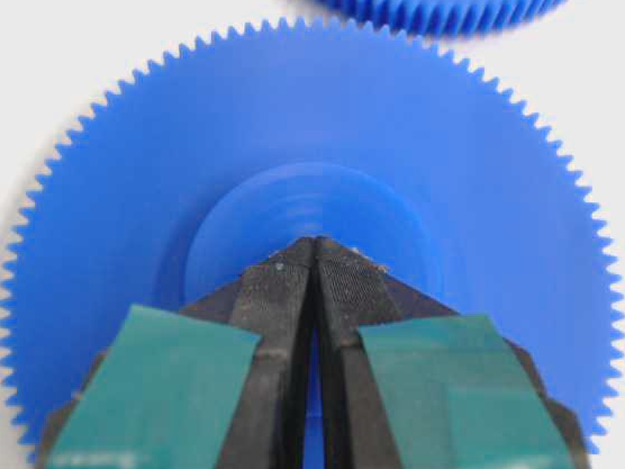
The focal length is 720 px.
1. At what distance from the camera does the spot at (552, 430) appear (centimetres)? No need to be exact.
7
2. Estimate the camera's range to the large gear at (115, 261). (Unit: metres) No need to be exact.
0.16
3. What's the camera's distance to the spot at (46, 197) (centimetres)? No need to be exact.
16
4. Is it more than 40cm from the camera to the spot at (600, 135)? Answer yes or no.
No.
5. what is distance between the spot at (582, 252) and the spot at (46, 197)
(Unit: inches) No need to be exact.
5
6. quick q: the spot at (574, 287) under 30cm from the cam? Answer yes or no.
Yes.
